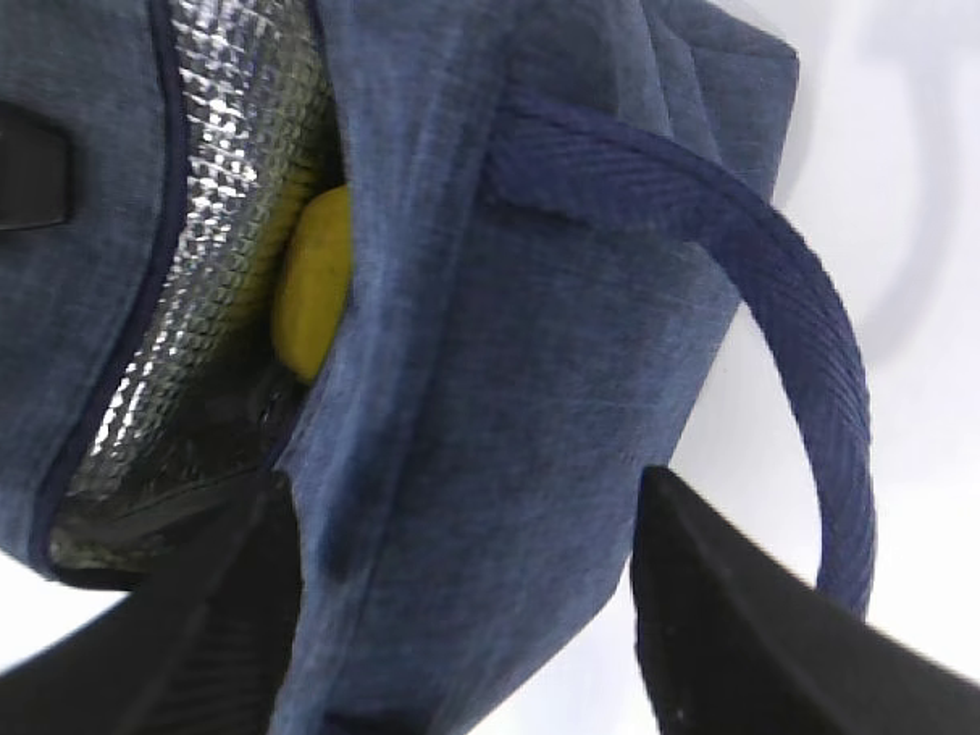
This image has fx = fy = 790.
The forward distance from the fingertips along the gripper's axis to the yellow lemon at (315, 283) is 12.2 cm.
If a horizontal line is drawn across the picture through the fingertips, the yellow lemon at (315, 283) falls above it.
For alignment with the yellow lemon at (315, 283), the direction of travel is left.
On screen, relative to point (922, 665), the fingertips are higher.
